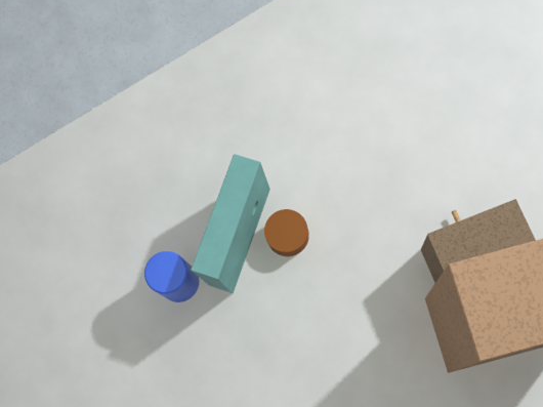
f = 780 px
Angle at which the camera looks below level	74 degrees
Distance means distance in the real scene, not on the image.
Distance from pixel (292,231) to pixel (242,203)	3.0 inches
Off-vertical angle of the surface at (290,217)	90 degrees
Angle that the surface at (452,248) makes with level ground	0 degrees
